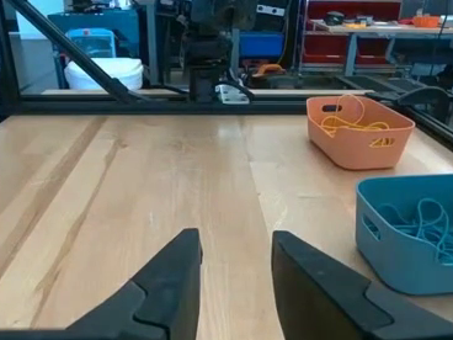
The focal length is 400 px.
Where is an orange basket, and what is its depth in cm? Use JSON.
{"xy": [361, 133], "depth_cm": 49.0}
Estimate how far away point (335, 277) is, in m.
0.079
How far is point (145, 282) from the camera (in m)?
0.074
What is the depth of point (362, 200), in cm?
33.3
